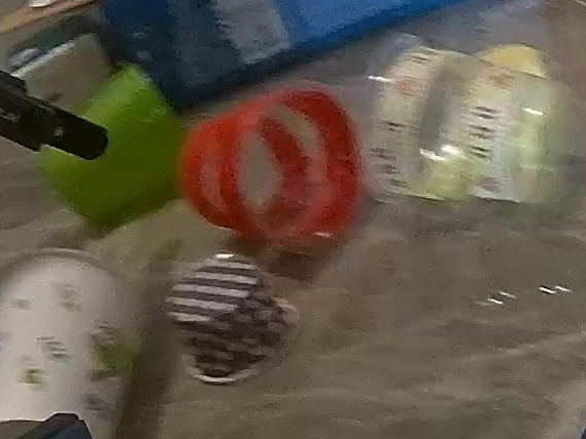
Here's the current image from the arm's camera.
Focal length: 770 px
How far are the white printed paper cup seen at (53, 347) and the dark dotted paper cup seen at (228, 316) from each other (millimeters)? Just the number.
69
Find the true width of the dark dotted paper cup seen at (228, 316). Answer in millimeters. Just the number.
46
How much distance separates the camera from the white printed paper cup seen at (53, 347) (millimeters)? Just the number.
274
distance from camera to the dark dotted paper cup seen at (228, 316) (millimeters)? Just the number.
296
